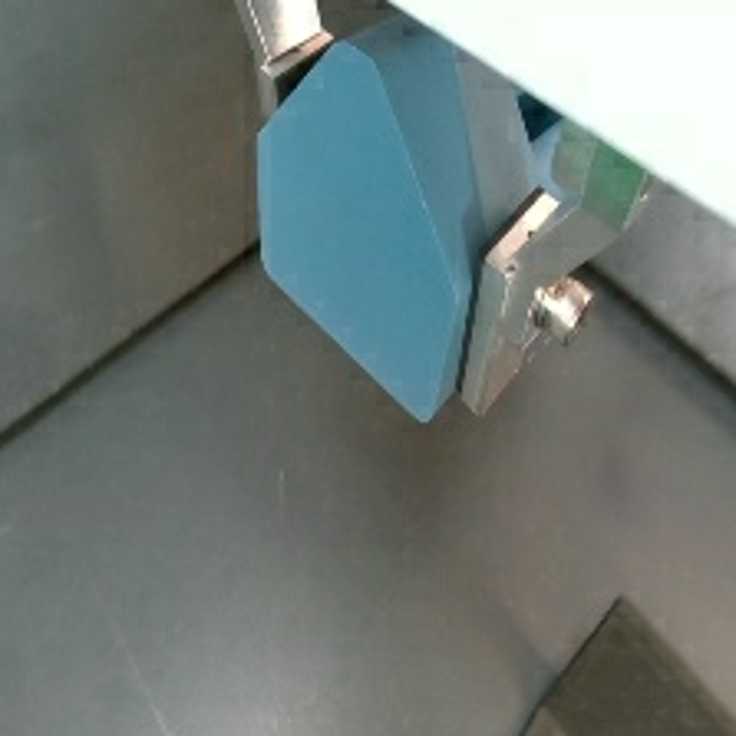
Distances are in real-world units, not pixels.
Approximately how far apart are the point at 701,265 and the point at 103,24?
0.937 feet

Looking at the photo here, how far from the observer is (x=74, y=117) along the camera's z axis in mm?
223

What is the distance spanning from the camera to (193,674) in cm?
18.6

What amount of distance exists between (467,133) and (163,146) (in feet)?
0.587

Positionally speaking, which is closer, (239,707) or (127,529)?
(239,707)

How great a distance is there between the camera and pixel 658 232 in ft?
0.827

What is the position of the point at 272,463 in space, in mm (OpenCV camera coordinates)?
(-42, 31, 224)

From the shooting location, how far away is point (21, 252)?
0.713 ft

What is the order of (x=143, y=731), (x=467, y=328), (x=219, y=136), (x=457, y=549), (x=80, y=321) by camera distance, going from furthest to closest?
(x=219, y=136) → (x=80, y=321) → (x=457, y=549) → (x=143, y=731) → (x=467, y=328)

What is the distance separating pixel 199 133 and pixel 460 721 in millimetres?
225

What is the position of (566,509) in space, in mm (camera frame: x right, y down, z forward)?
(84, 45, 218)

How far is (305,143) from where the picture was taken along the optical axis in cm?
12.6

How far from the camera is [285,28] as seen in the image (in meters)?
0.134

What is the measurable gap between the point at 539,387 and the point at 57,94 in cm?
23.6

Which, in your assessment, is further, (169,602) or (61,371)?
(61,371)

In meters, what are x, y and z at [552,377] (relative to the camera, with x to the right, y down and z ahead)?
(0.089, 0.004, 0.247)

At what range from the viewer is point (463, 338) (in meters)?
0.120

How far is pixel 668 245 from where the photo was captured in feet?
0.820

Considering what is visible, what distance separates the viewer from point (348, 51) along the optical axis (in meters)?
0.108

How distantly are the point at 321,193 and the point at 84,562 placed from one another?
0.157 m

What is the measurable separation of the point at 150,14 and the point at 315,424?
160mm

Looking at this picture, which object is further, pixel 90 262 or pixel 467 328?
pixel 90 262

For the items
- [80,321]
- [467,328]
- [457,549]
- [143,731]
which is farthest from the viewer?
[80,321]
